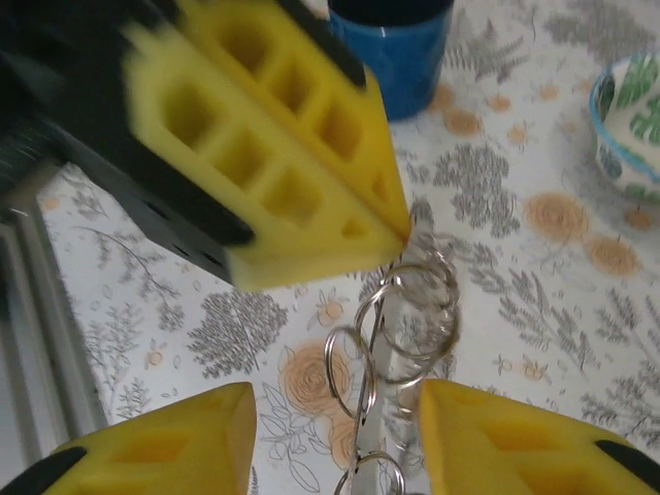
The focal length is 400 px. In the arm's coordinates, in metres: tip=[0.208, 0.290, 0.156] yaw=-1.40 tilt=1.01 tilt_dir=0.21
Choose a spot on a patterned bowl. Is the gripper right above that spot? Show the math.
Patterned bowl: pixel (624, 98)
Going straight down, the gripper lands at: (356, 456)
Offset right in the picture ≈ 0.202 m
Offset up in the picture ≈ 0.217 m
Picture right, in the arm's axes = (cos(yaw), sin(yaw)) = (cos(-1.40), sin(-1.40)) = (0.170, -0.985)
Picture up, in the arm's axes = (-sin(yaw), cos(yaw)) = (0.985, 0.170)
Move = offset right × picture right + offset up × picture up = 0.202 × (0.170, -0.985) + 0.217 × (0.985, 0.170) = (0.248, -0.162) m
New position = tip + move = (0.208, 0.290) + (0.248, -0.162) = (0.456, 0.128) m
Length of the move = √(0.248² + (-0.162)²) = 0.296 m
Lined up (within 0.02 m)? 0.296 ≥ 0.02, so no
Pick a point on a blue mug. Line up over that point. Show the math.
Blue mug: pixel (402, 54)
Going straight down, the gripper lands at: (356, 456)
Offset right in the picture ≈ 0.045 m
Offset up in the picture ≈ 0.235 m
Picture right, in the arm's axes = (cos(yaw), sin(yaw)) = (cos(-1.40), sin(-1.40)) = (0.170, -0.985)
Picture up, in the arm's axes = (-sin(yaw), cos(yaw)) = (0.985, 0.170)
Move = offset right × picture right + offset up × picture up = 0.045 × (0.170, -0.985) + 0.235 × (0.985, 0.170) = (0.239, -0.004) m
New position = tip + move = (0.208, 0.290) + (0.239, -0.004) = (0.447, 0.286) m
Length of the move = √(0.239² + (-0.004)²) = 0.239 m
Already lined up (within 0.02 m)? 0.239 ≥ 0.02, so no
